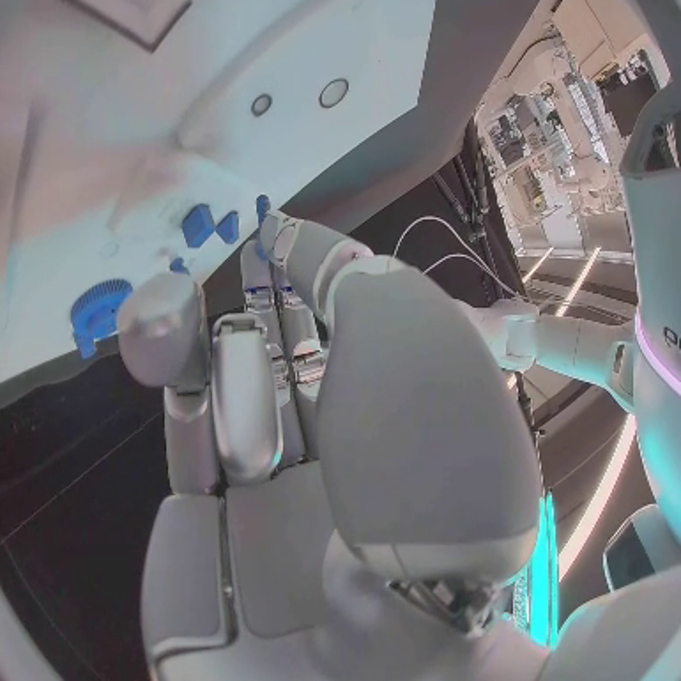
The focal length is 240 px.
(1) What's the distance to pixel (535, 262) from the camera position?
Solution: Approximately 356.0 centimetres.
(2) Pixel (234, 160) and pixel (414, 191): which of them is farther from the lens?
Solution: I'd go with pixel (414, 191).
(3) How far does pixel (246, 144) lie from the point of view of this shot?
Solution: Roughly 12.2 centimetres from the viewpoint.
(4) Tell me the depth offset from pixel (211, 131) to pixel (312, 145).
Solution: My estimate is 7.0 centimetres.
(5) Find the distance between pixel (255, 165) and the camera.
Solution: I'd estimate 14.6 centimetres.
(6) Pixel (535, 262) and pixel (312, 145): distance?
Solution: They're about 519.3 centimetres apart.
